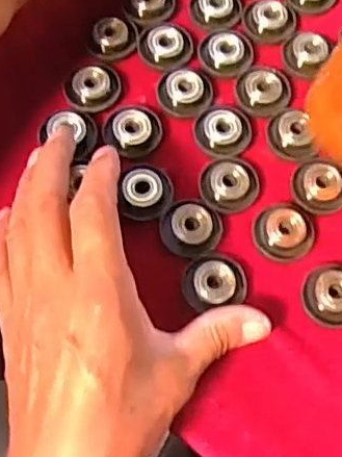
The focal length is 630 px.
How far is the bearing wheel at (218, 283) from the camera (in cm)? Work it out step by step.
Endpoints: (182, 283), (247, 283)
True span: about 3.4 cm
Span in pixels = 247 - 182 = 65 px
Depth = focal length * true span / span in pixels = 630 * 3.4 / 65 = 33.0 cm
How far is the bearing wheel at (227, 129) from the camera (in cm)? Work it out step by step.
Endpoints: (194, 132), (252, 133)
True span: about 3.3 cm
Span in pixels = sqrt((252 - 194)^2 + (133 - 132)^2) = 58 px
Depth = focal length * true span / span in pixels = 630 * 3.3 / 58 = 35.8 cm
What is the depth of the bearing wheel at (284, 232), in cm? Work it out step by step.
Endpoints: (252, 234), (315, 234)
True span: about 3.4 cm
Span in pixels = 315 - 252 = 63 px
Depth = focal length * true span / span in pixels = 630 * 3.4 / 63 = 34.0 cm
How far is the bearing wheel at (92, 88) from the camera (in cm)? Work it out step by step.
Endpoints: (64, 88), (121, 88)
True span: about 3.3 cm
Span in pixels = 121 - 64 = 57 px
Depth = focal length * true span / span in pixels = 630 * 3.3 / 57 = 36.5 cm
